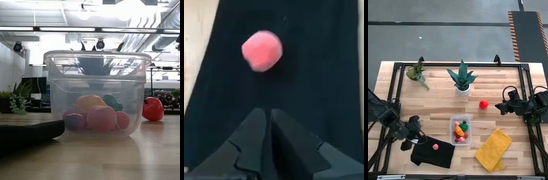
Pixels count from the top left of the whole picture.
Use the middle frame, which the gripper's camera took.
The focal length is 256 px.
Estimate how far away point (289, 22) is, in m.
0.249
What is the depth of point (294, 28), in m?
0.249
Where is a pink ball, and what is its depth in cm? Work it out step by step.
Position in the image: (262, 50)
Edge pixels: (248, 62), (278, 37)
Size in the image = sqrt((278 - 248)**2 + (62 - 37)**2) = 39 px
Physical size ~ 3.3 cm
Depth = focal length * physical size / size in the image = 256 * 3.3 / 39 = 21.7 cm
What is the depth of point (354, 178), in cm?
4.2
